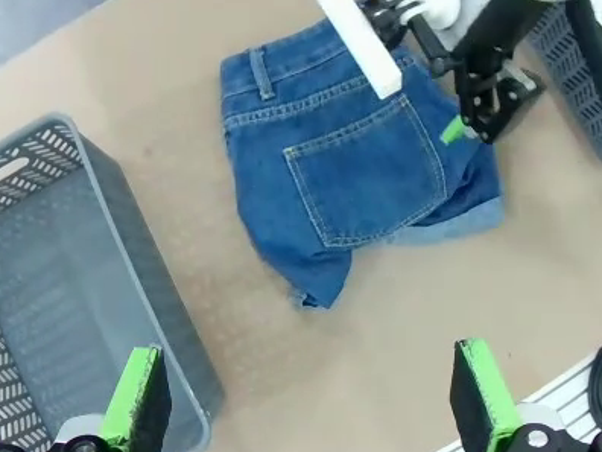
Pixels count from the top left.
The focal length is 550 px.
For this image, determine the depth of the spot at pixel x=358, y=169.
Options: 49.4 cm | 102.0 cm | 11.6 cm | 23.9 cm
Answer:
49.4 cm
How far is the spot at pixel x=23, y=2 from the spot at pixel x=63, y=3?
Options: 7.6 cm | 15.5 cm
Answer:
15.5 cm
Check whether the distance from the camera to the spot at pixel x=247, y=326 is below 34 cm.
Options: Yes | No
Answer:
No
